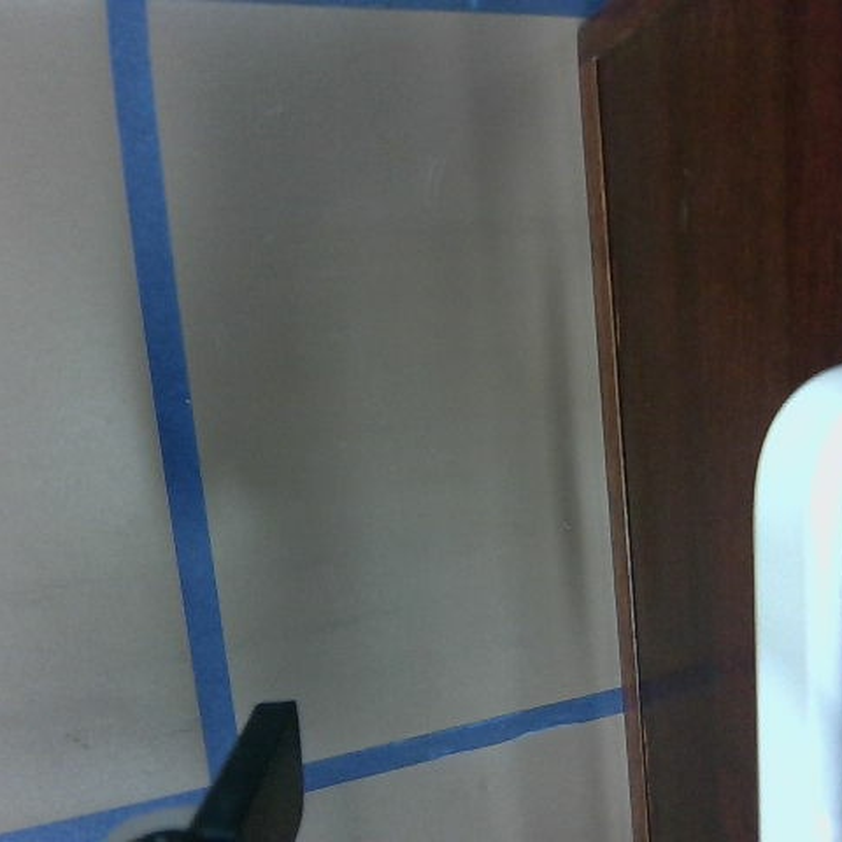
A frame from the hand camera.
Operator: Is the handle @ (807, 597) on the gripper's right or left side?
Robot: Right
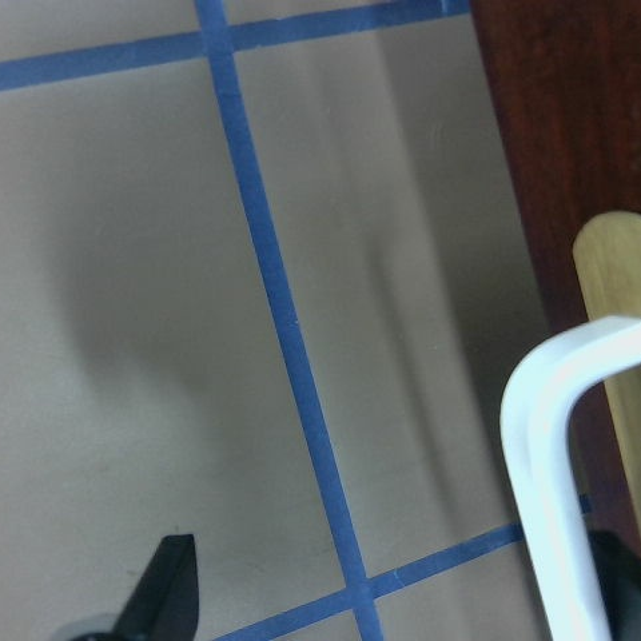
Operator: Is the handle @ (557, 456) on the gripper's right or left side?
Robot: Right
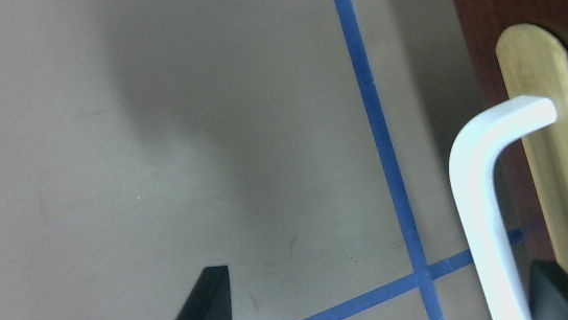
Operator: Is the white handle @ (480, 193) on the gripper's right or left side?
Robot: Right
